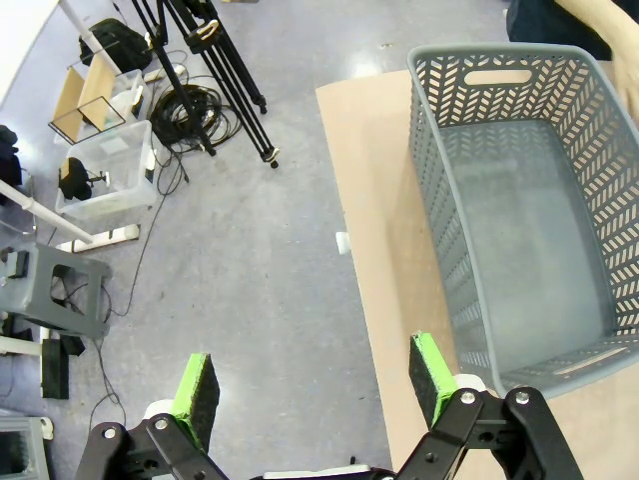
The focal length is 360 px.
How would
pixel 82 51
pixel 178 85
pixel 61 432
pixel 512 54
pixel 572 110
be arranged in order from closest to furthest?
pixel 512 54
pixel 572 110
pixel 178 85
pixel 61 432
pixel 82 51

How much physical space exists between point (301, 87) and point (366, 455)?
1.525 m

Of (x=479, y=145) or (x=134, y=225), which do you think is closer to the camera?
(x=479, y=145)

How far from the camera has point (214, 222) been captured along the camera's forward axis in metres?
1.400

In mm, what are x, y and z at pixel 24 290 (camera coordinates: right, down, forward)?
(-1049, 168, 964)

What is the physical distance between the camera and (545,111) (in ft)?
1.208

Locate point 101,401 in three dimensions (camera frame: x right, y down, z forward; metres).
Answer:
(-0.925, 0.667, 1.224)

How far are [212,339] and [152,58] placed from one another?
5.513ft

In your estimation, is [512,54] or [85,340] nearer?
[512,54]

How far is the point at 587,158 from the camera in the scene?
326 millimetres

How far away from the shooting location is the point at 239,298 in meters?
1.290

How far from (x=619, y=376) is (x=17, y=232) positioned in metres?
2.512

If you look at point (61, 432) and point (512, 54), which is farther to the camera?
point (61, 432)

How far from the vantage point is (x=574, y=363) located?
241 millimetres

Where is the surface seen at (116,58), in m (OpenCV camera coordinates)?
(-1.144, -1.030, 1.609)

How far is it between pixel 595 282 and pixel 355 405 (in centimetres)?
95.9

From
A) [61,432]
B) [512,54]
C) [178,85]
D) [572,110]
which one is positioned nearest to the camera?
[512,54]

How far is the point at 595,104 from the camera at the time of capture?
0.942ft

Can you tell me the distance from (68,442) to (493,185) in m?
1.847

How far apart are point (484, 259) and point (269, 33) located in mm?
1844

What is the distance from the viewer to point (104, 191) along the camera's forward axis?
1522 mm

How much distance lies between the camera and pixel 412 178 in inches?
15.28

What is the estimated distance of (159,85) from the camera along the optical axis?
68.82 inches
